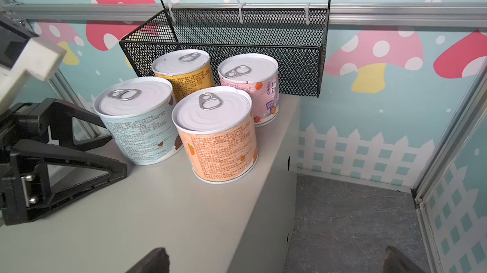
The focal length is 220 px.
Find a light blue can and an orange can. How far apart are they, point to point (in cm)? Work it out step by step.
Light blue can: pixel (134, 107), depth ≈ 21.6 cm
Orange can: pixel (211, 117), depth ≈ 20.0 cm
Difference in the image plane ≈ 8.2 cm
Depth difference = 21.6 − 20.0 = 1.6 cm
Distance = √(difference in the image plane² + depth difference²) = √(8.2² + 1.6²) = 8.4 cm
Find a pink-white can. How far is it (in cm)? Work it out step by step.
Pixel: (248, 72)
Opposite edges: (235, 56), (278, 109)
Size in the image = √((278 − 235)² + (109 − 56)²) = 68 px
Actual size ≈ 8.7 cm
Depth = focal length × actual size ÷ size in the image = 220 × 8.7 ÷ 68 = 28.1 cm
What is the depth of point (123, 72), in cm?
67.9
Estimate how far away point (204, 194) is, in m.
0.21
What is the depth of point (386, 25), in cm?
43.1
